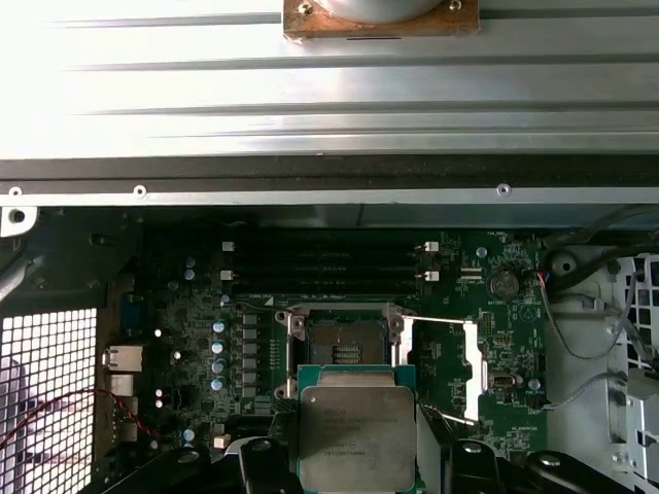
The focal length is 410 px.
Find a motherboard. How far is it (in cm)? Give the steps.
Pixel: (232, 308)
Edges: (122, 338), (543, 346)
Size in pixels = sqrt((543 - 122)**2 + (346 - 338)**2) = 421 px
Physical size ~ 30.3 cm
Distance = focal length * physical size / size in pixels = 410 * 30.3 / 421 = 29.5 cm
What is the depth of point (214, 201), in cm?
15.5
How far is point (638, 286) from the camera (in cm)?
28.4
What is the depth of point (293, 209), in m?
0.259
